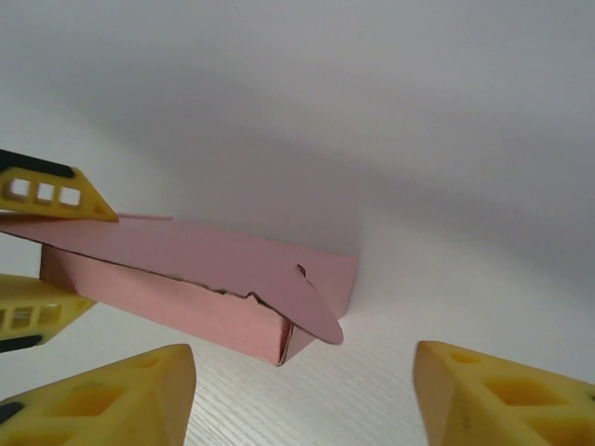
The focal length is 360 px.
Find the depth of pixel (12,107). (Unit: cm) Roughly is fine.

40 centimeters

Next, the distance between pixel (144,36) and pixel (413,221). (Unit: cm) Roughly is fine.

33 centimeters

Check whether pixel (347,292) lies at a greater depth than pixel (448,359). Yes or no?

yes

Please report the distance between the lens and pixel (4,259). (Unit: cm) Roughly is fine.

34 centimeters

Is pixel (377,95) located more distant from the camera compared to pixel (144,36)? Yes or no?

no

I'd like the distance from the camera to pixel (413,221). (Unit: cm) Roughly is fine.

24 centimeters

